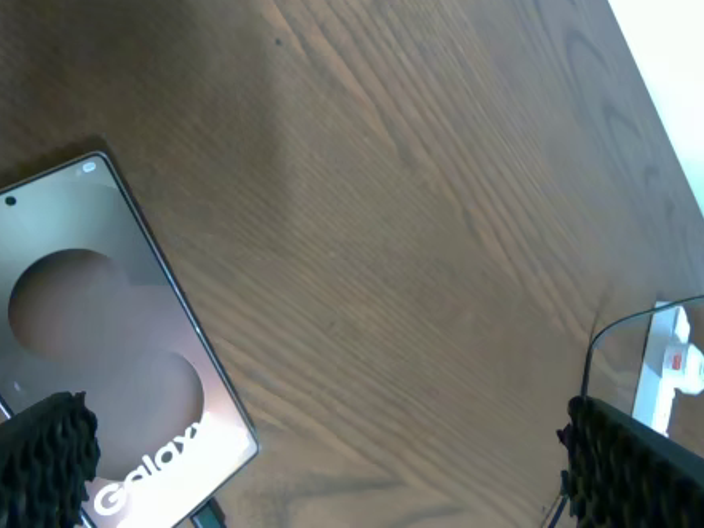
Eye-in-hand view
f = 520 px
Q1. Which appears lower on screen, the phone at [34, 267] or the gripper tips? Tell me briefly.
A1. The gripper tips are lower in the shot.

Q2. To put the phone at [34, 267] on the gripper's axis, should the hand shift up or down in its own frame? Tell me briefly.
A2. Move down.

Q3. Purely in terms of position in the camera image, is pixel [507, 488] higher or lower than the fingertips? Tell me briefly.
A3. In the camera image, pixel [507, 488] appears lower than the fingertips.

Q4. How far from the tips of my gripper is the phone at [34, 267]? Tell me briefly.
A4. About 0.152 meters.

